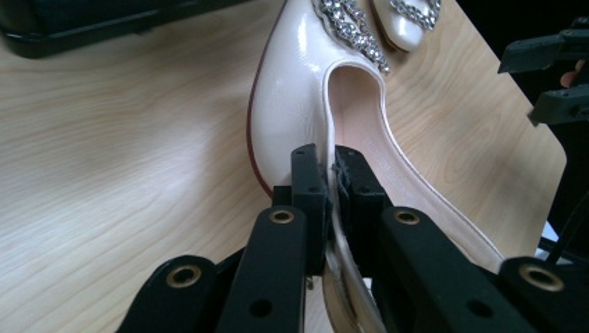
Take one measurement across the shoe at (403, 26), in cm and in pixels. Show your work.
True size ~ 5.4 cm
Opposite edges: (378, 26), (434, 26)
Size in pixels = 434 - 378 = 56 px
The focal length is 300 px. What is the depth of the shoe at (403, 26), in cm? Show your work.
Depth = focal length * true size / size in pixels = 300 * 5.4 / 56 = 28.9 cm
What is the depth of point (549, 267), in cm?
6.0
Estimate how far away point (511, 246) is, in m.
0.30
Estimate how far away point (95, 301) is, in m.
0.14
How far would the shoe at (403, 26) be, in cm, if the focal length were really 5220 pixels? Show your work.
Depth = focal length * true size / size in pixels = 5220 * 5.4 / 56 = 503.4 cm
